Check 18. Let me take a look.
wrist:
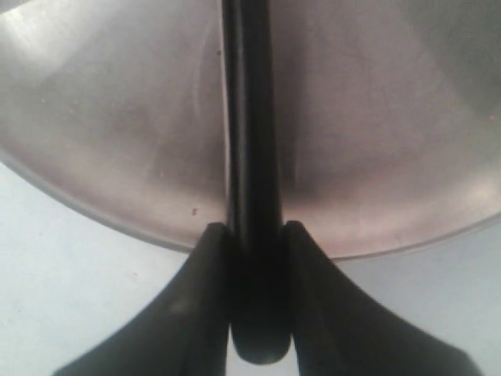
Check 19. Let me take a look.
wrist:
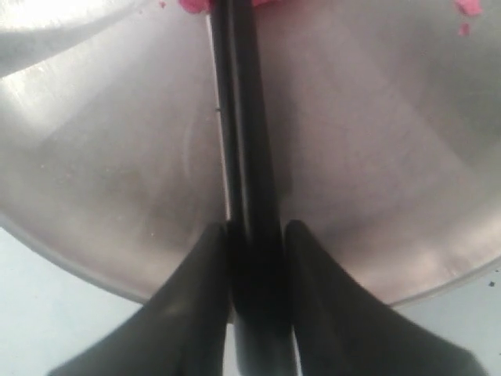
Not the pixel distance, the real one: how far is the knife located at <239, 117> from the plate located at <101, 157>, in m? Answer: 0.052
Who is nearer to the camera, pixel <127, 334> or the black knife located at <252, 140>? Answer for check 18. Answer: pixel <127, 334>
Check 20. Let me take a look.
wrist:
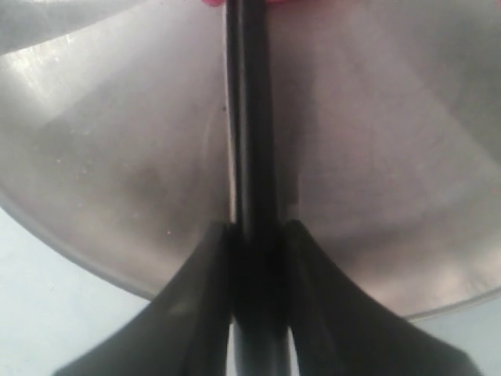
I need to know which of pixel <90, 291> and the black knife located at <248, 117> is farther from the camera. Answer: pixel <90, 291>
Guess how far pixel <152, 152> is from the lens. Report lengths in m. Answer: 0.129
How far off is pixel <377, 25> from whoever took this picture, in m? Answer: 0.115
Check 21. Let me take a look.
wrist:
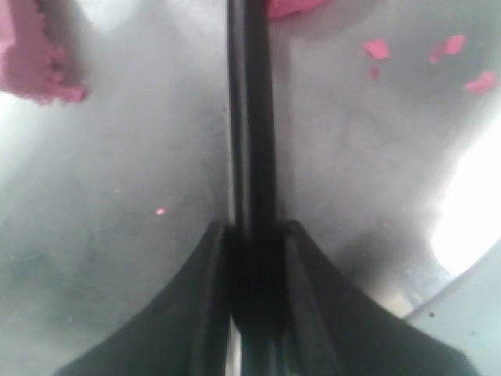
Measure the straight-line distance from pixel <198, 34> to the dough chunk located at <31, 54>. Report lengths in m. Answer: 0.046
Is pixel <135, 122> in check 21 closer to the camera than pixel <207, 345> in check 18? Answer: no
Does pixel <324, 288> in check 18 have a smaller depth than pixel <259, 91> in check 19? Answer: yes
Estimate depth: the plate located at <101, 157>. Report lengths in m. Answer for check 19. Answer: 0.135
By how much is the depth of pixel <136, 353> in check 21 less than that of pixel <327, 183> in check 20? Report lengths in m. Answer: 0.064
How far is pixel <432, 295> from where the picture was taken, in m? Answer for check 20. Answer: 0.133
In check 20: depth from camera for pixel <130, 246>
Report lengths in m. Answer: 0.138
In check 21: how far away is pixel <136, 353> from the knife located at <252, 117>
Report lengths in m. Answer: 0.067
